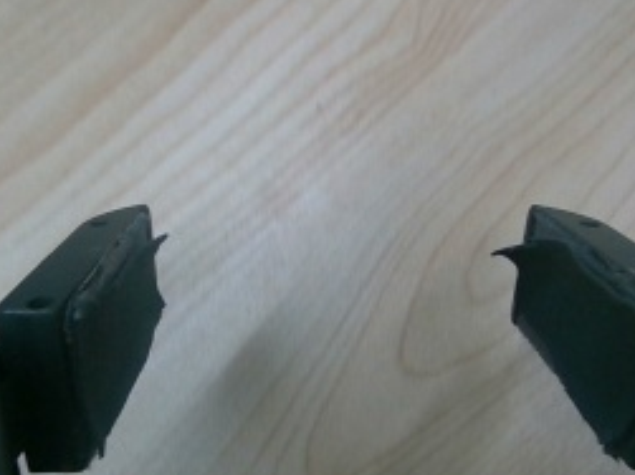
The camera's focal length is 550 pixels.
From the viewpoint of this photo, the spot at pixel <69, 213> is 5.5 in away.
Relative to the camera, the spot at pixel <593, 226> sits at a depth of 3.6 in.
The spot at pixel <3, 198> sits 5.7 in from the camera.
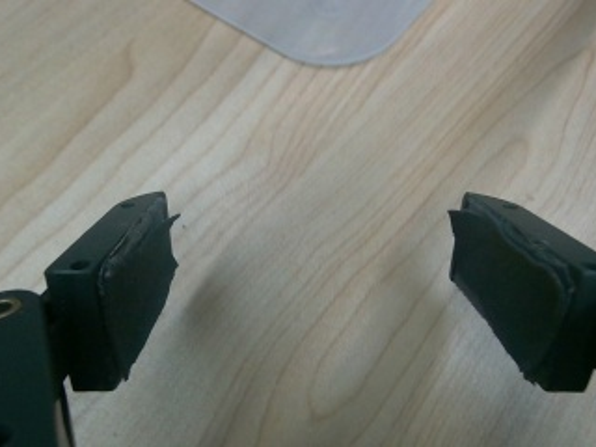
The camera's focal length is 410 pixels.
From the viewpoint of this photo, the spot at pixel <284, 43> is 5.8 in away.
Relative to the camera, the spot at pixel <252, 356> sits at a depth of 4.2 in.
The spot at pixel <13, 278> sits 4.5 in from the camera.
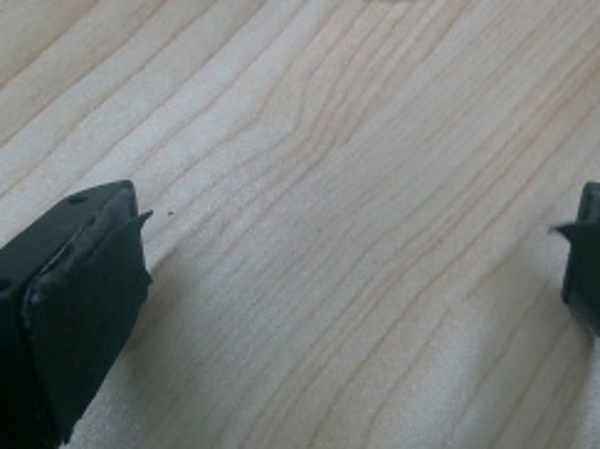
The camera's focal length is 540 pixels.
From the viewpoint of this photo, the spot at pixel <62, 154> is 4.5 in away.
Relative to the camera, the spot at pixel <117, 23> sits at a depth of 5.1 in.
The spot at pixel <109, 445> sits 3.6 in from the camera.
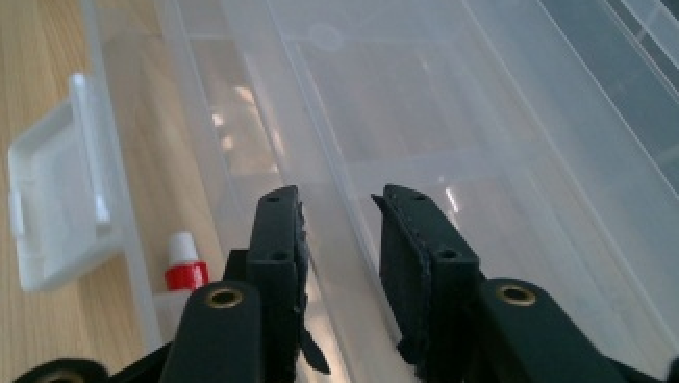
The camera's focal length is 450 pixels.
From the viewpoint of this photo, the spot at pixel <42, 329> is 7.8 in away.
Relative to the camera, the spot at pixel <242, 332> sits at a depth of 2.4 in.
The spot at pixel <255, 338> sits 2.4 in from the camera.
